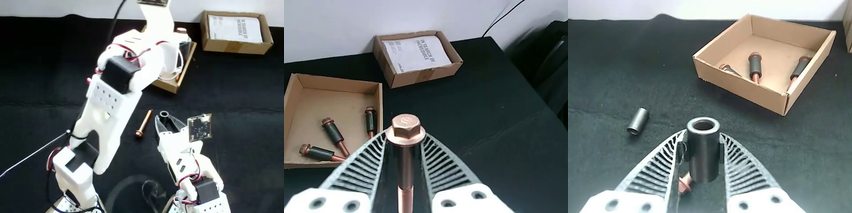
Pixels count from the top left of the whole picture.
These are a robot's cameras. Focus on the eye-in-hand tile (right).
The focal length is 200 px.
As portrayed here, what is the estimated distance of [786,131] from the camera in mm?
258

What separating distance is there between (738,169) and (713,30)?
409 millimetres

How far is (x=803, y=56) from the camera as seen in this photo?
0.317 metres

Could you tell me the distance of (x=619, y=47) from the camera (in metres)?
0.494

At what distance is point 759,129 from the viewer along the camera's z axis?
270 mm

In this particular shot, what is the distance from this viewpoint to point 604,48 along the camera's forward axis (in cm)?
50.5

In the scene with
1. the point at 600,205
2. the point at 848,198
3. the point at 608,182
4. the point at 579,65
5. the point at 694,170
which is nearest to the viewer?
the point at 600,205

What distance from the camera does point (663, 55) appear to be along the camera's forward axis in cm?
43.5

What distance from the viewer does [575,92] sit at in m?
0.395

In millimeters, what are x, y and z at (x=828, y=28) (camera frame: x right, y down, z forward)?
(226, -143, 382)

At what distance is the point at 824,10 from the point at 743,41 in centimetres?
16.7

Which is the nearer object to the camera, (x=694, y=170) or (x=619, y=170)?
(x=694, y=170)

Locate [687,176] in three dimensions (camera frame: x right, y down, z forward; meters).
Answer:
(-0.025, 0.084, 0.234)

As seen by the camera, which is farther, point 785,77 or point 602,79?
point 602,79

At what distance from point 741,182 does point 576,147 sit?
30.8 cm

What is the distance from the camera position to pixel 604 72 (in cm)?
42.9

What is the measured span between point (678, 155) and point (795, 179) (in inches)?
6.32
